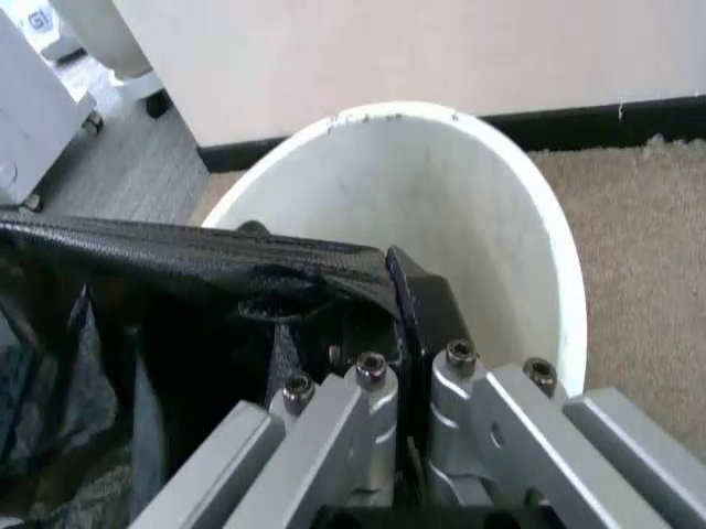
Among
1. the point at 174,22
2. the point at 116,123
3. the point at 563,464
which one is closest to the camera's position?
the point at 563,464

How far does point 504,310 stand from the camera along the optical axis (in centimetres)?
25.9

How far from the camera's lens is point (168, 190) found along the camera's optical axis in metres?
0.876

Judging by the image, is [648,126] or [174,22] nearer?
[648,126]

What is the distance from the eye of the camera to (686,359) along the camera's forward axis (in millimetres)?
359

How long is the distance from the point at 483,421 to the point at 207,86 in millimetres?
733

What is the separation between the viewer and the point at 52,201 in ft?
3.459

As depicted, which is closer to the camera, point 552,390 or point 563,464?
point 563,464

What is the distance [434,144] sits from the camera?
10.23 inches

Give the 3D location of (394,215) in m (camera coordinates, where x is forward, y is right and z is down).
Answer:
(0.316, 0.040, -0.033)

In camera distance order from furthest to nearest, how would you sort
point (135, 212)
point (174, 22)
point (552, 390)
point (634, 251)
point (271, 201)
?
point (135, 212), point (174, 22), point (634, 251), point (271, 201), point (552, 390)

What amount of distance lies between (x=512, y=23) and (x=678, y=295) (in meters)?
0.305

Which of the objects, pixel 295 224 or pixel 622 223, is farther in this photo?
pixel 622 223

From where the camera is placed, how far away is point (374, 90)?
0.579m

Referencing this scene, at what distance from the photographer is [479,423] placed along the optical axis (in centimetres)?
8.4

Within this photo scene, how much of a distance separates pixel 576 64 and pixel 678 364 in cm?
29.0

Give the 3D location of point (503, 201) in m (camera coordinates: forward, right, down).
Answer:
(0.226, 0.098, -0.030)

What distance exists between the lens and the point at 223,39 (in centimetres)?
60.9

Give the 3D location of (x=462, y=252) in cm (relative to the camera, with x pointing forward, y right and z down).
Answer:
(28.9, 9.2, -0.7)

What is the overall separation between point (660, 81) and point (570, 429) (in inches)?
21.37

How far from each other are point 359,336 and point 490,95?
0.505m

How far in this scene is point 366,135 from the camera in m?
0.282

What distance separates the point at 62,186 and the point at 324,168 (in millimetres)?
1154
